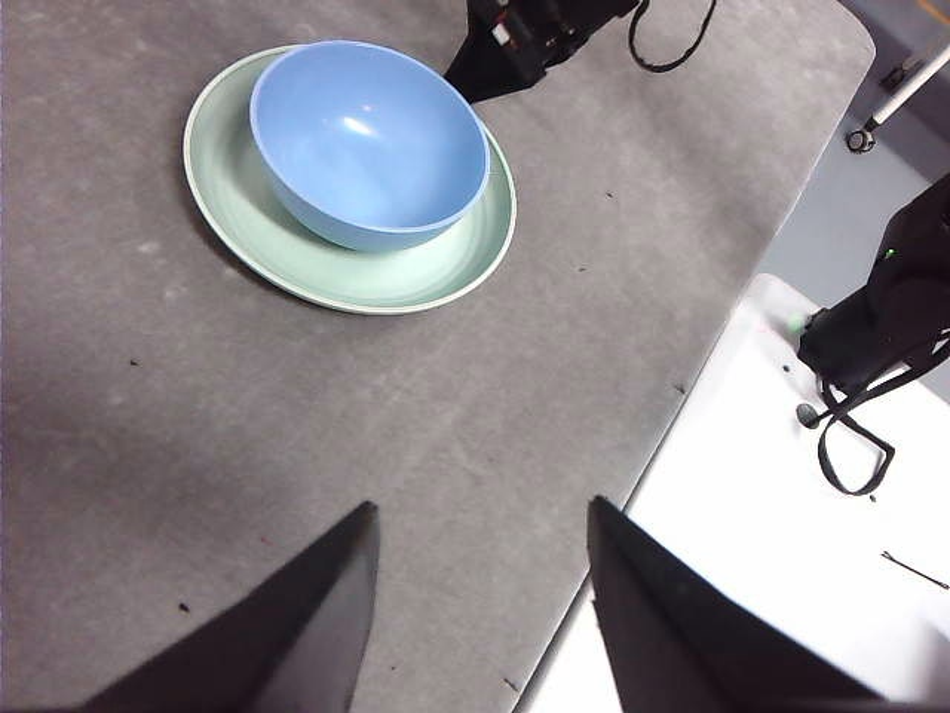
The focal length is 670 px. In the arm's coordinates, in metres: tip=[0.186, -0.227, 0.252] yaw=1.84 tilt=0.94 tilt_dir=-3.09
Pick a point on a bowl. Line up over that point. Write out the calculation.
Bowl: at (364, 141)
Spot straight below the gripper: (346, 670)
Error right in the picture ≈ -0.025 m, after correcting for the viewing angle (in raw pixels, the point is right of the landing spot)
Error up in the picture ≈ 0.311 m
Picture right, in the arm's axes = (cos(yaw), sin(yaw)) = (cos(1.84), sin(1.84)) = (-0.266, 0.964)
Picture up, in the arm's axes = (-sin(yaw), cos(yaw)) = (-0.964, -0.266)
Move = error right · picture right + error up · picture up = -0.025 · (-0.266, 0.964) + 0.311 · (-0.964, -0.266) = (-0.293, -0.107) m
Target = tip + move = (0.186, -0.227) + (-0.293, -0.107) = (-0.107, -0.334) m
Distance to move = √((-0.293)² + (-0.107)²) = 0.312 m
Lined up before the move (within 0.02 m)? 0.312 ≥ 0.02, so no
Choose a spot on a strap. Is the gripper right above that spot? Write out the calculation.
Strap: at (834, 482)
Spot straight below the gripper: (346, 670)
Error right in the picture ≈ 0.319 m
Error up in the picture ≈ 0.129 m
Picture right, in the arm's axes = (cos(yaw), sin(yaw)) = (cos(1.84), sin(1.84)) = (-0.266, 0.964)
Picture up, in the arm's axes = (-sin(yaw), cos(yaw)) = (-0.964, -0.266)
Move = error right · picture right + error up · picture up = 0.319 · (-0.266, 0.964) + 0.129 · (-0.964, -0.266) = (-0.209, 0.273) m
Target = tip + move = (0.186, -0.227) + (-0.209, 0.273) = (-0.023, 0.046) m
Distance to move = √((-0.209)² + 0.273²) = 0.344 m
Lined up (within 0.02 m)? 0.344 ≥ 0.02, so no
